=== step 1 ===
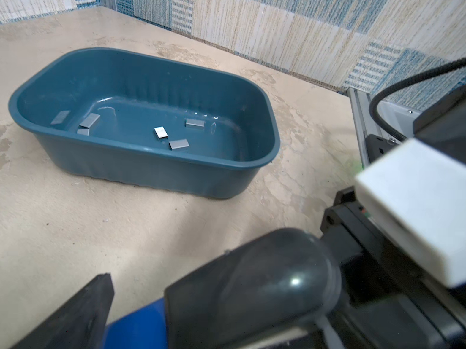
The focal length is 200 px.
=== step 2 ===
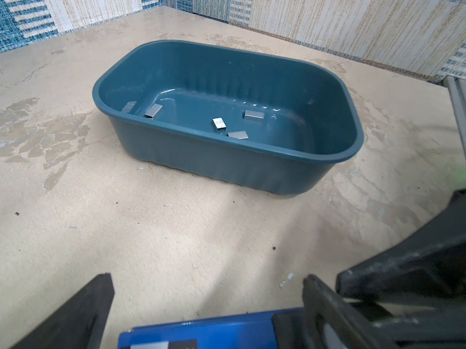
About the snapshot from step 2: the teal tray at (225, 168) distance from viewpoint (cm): 18.4
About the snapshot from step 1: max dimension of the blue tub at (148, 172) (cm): 24.0
